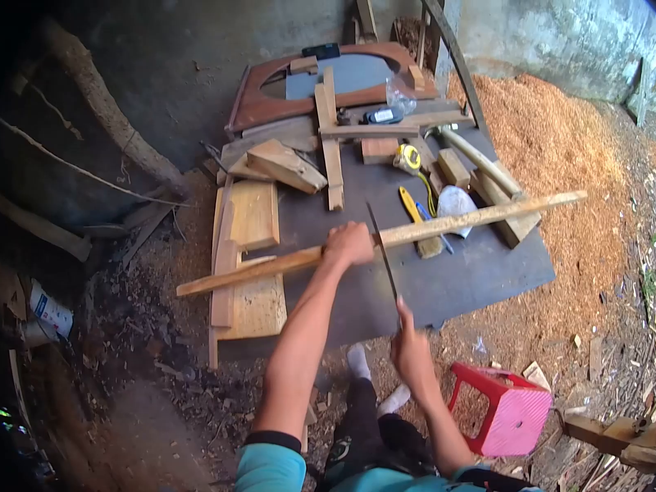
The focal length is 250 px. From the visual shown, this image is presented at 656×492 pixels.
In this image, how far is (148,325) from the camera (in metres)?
1.368

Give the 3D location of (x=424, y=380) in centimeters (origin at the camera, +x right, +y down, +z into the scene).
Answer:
(13.8, 19.9, 31.4)

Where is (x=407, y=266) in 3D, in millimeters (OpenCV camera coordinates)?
(161, 41, 496)

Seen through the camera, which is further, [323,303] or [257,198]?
[257,198]

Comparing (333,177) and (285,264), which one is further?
(333,177)

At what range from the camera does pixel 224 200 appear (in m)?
0.576

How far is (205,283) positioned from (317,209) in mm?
298

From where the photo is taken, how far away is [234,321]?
1.539ft

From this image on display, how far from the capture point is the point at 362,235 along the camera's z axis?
0.420 meters

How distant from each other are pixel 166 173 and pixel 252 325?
1226 mm

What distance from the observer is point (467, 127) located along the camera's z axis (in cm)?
60.6

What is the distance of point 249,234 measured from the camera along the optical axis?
0.544m

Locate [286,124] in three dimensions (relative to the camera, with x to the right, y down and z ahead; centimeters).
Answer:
(-13.2, -37.0, 70.2)

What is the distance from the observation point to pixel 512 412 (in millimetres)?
544

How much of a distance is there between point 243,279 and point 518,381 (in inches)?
48.39

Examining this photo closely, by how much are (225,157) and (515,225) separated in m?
0.822

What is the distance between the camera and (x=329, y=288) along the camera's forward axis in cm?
34.1

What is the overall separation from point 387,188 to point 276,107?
485 millimetres

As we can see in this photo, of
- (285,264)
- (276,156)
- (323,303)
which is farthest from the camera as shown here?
(276,156)

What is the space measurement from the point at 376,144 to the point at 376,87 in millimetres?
301

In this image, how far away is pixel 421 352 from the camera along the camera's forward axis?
0.336 meters

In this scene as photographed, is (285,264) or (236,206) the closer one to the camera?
(285,264)

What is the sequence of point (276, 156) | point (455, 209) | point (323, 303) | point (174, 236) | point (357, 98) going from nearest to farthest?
point (323, 303) → point (455, 209) → point (276, 156) → point (357, 98) → point (174, 236)
